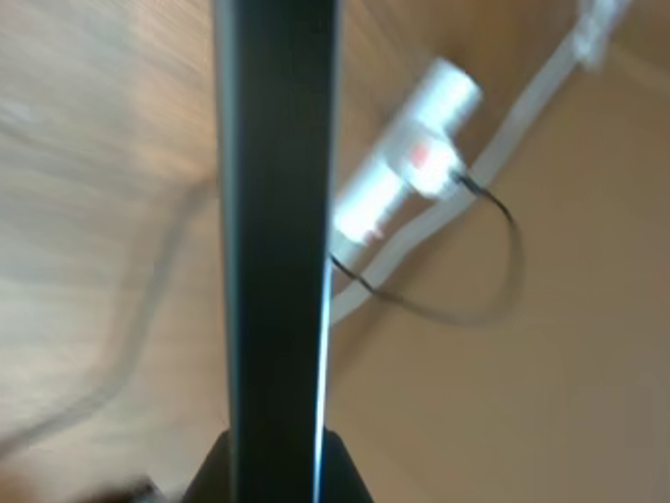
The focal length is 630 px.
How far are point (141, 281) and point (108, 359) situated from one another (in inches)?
2.84

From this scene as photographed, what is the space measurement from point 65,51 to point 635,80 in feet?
2.652

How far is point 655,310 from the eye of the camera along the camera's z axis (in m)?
0.841

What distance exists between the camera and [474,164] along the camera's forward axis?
2.677 feet

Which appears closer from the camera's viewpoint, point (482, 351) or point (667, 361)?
point (667, 361)

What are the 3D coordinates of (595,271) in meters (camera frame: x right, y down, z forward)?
(0.342, 0.027, 0.869)

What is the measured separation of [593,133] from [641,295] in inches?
8.78

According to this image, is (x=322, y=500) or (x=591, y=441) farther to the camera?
(x=591, y=441)

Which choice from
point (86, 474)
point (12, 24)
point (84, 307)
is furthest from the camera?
point (86, 474)

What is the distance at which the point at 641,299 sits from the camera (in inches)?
33.34

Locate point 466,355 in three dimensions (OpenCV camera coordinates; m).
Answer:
(0.185, 0.149, 0.927)

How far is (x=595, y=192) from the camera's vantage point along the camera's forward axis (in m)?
0.875

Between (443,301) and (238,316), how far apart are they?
2.978 feet

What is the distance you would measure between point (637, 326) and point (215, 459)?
0.868m

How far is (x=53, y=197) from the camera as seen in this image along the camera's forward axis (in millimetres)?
299

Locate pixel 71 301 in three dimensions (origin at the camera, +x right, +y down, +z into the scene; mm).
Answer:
(-156, 29, 361)

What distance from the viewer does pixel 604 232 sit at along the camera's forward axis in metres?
0.868

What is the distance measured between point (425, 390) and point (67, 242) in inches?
27.93

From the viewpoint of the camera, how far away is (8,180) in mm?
271

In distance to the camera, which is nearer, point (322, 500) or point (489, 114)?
point (322, 500)

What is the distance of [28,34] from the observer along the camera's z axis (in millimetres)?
235

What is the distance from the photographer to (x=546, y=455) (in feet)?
2.884

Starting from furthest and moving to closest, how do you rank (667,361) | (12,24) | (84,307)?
(667,361) > (84,307) > (12,24)
